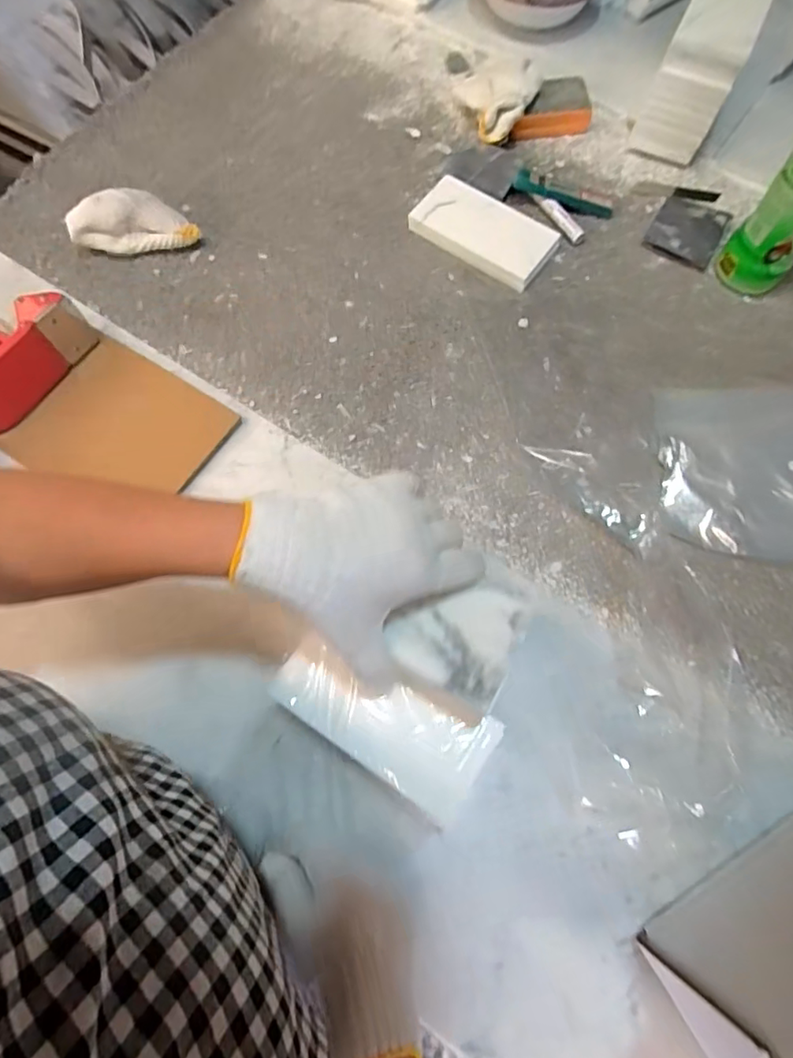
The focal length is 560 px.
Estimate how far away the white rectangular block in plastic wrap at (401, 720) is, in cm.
38.1
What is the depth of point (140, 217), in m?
0.560
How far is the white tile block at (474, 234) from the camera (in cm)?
60.9
